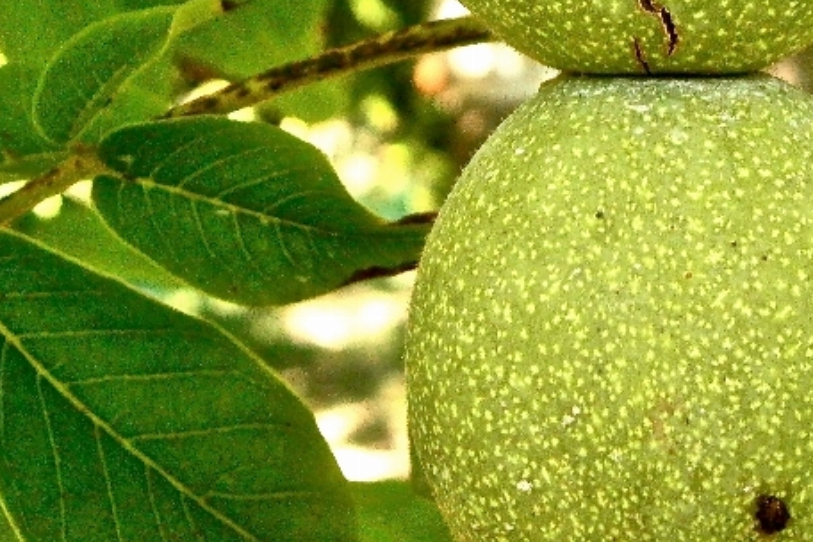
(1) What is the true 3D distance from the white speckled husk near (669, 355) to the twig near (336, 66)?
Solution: 6.7cm.
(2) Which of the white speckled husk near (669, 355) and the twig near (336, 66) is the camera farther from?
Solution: The twig.
